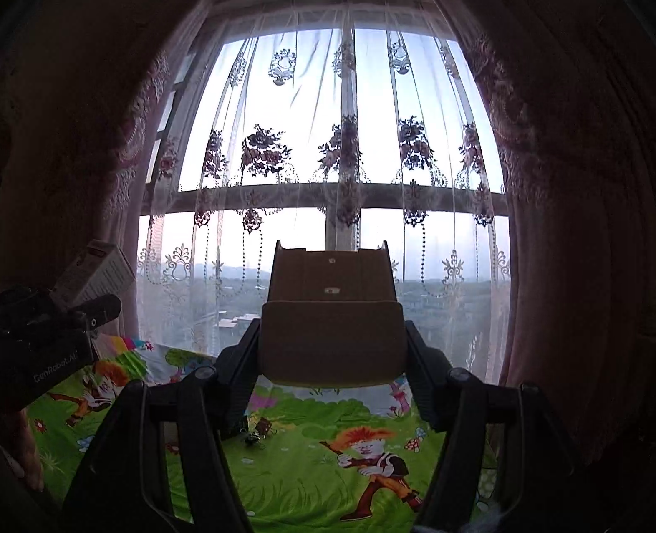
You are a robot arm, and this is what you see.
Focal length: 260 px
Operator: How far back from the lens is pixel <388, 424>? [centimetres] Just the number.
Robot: 46.3
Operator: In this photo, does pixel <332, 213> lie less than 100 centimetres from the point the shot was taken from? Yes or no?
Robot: yes
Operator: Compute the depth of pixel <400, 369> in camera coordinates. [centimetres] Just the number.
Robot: 9.3
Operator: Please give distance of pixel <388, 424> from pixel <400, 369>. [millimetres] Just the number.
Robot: 486
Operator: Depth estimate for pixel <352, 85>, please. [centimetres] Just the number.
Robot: 70.9
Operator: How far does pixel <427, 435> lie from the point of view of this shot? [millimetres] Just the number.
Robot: 369
